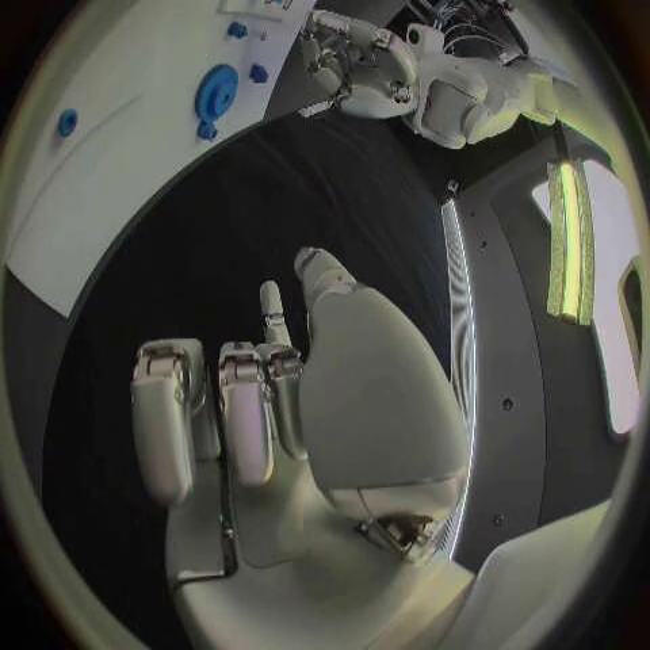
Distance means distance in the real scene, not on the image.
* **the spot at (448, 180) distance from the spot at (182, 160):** 315.7 cm
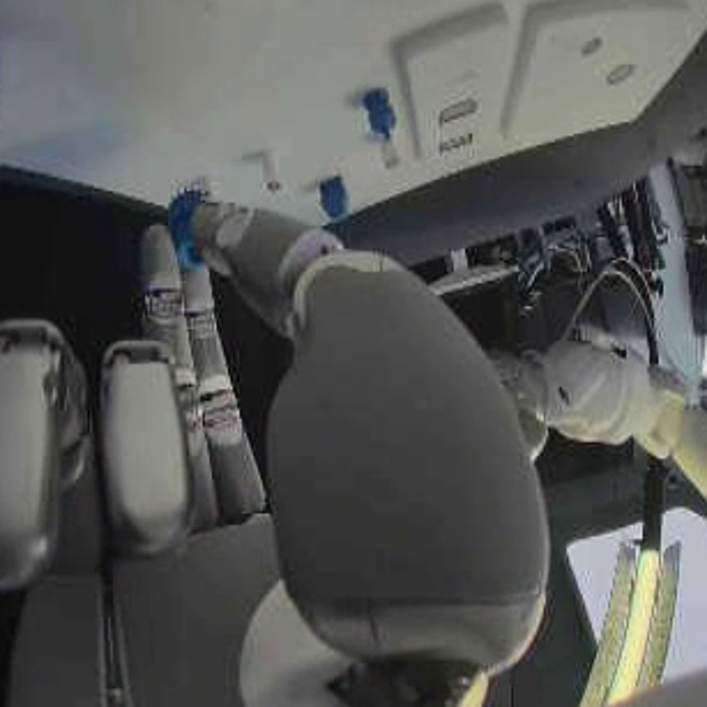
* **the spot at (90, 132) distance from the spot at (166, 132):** 3.6 cm
